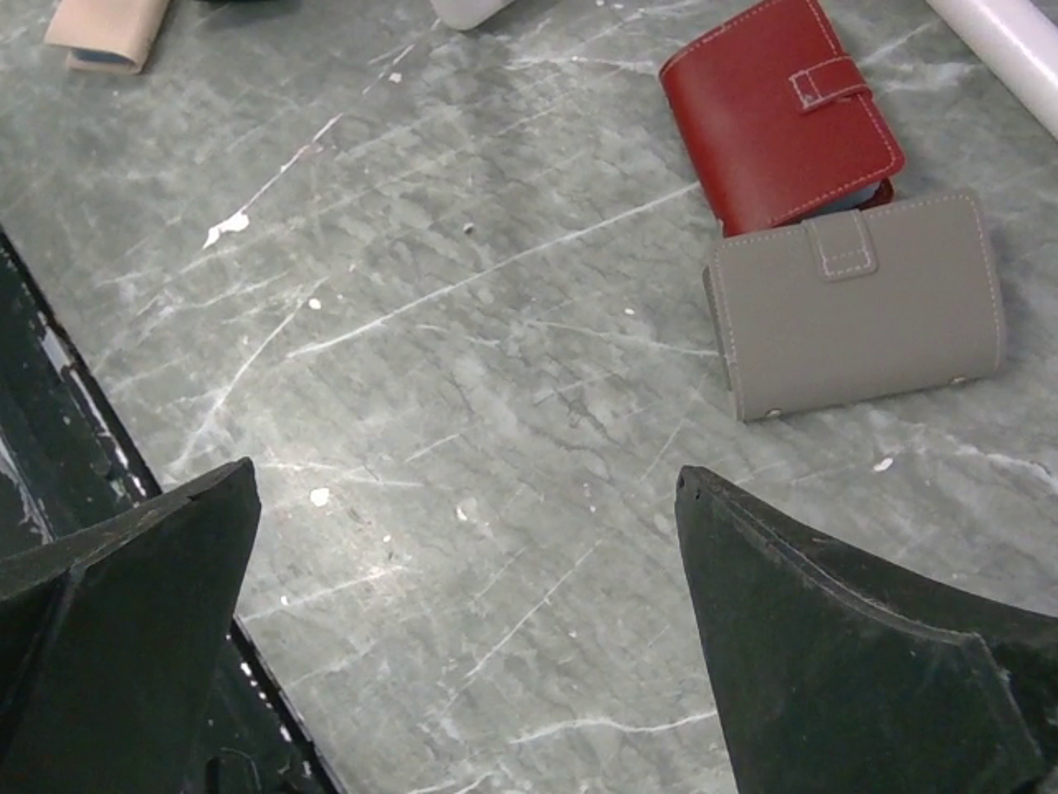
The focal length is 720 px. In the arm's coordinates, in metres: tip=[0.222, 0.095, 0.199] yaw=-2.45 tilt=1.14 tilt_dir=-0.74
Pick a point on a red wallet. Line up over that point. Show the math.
Red wallet: pixel (789, 139)
Spot straight below the gripper: (597, 535)
Error right in the picture ≈ 0.095 m
Error up in the picture ≈ 0.167 m
Picture right, in the arm's axes = (cos(yaw), sin(yaw)) = (cos(-2.45), sin(-2.45)) = (-0.770, -0.638)
Picture up, in the arm's axes = (-sin(yaw), cos(yaw)) = (0.638, -0.770)
Move = error right · picture right + error up · picture up = 0.095 · (-0.770, -0.638) + 0.167 · (0.638, -0.770) = (0.033, -0.189) m
Goal = tip + move = (0.222, 0.095) + (0.033, -0.189) = (0.255, -0.094) m
Length of the move = √(0.033² + (-0.189)²) = 0.192 m
Lined up before the move (within 0.02 m)? 0.192 ≥ 0.02, so no
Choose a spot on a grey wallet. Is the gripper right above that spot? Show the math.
Grey wallet: pixel (858, 293)
Spot straight below the gripper: (597, 535)
Error right in the picture ≈ 0.114 m
Error up in the picture ≈ 0.092 m
Picture right, in the arm's axes = (cos(yaw), sin(yaw)) = (cos(-2.45), sin(-2.45)) = (-0.770, -0.638)
Picture up, in the arm's axes = (-sin(yaw), cos(yaw)) = (0.638, -0.770)
Move = error right · picture right + error up · picture up = 0.114 · (-0.770, -0.638) + 0.092 · (0.638, -0.770) = (-0.029, -0.144) m
Goal = tip + move = (0.222, 0.095) + (-0.029, -0.144) = (0.193, -0.049) m
Length of the move = √((-0.029)² + (-0.144)²) = 0.147 m
Lined up (within 0.02 m)? 0.147 ≥ 0.02, so no
